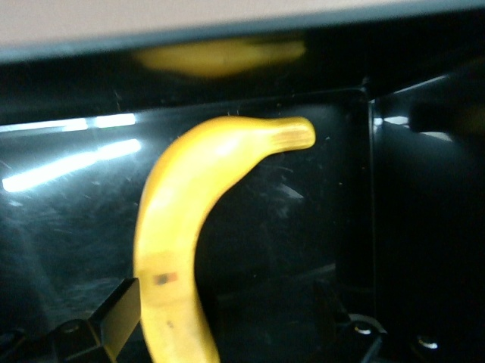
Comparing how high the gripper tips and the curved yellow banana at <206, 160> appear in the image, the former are lower.
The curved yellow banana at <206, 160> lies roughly 8 cm from the fingertips.
